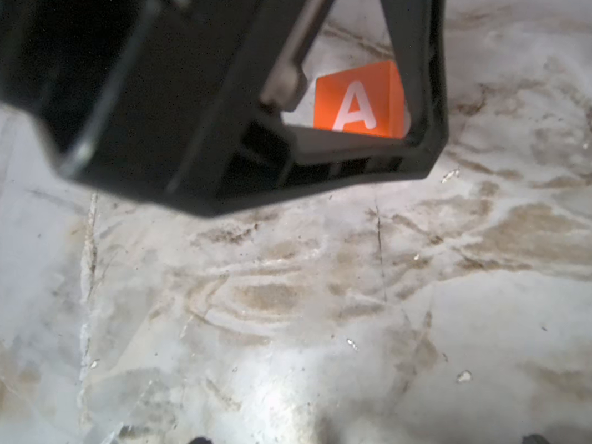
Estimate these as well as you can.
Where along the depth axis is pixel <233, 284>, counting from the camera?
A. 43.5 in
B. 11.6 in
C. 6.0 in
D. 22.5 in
C.

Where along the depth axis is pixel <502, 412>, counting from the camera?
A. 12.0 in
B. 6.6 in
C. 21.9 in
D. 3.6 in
D.

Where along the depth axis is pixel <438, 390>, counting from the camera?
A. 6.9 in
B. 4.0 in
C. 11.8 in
B.

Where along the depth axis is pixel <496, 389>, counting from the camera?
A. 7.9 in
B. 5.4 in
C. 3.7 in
C.

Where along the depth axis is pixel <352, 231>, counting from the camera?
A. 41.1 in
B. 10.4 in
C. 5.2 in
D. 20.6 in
C.

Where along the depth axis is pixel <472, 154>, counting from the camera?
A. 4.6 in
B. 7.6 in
A.

